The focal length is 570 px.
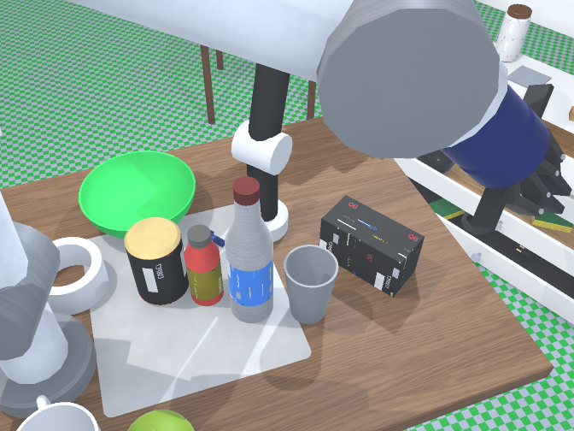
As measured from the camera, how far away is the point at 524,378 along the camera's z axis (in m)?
0.738

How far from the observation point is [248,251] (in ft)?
2.225

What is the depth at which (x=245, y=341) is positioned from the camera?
76.3cm

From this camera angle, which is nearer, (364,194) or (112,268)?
(112,268)

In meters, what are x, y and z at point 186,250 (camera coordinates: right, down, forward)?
(-0.131, 0.046, 0.741)

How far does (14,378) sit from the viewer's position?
2.190 ft

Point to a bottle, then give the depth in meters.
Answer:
[203, 267], 0.738 meters

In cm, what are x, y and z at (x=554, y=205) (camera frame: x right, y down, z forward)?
(22.3, -0.8, 48.4)

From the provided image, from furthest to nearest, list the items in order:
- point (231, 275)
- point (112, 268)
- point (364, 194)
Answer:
point (364, 194) > point (112, 268) > point (231, 275)

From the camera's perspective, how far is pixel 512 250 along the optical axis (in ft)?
5.787

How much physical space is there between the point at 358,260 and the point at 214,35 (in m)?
0.531

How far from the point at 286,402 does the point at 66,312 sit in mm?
328

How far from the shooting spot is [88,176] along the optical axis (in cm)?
89.1

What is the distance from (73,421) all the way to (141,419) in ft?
0.244

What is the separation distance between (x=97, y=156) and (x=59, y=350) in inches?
58.48

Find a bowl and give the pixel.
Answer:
(137, 191)

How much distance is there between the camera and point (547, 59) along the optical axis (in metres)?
2.539

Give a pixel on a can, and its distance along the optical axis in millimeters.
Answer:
(157, 260), 726 millimeters

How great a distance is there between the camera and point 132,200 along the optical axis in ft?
3.073

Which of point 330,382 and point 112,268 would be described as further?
point 112,268
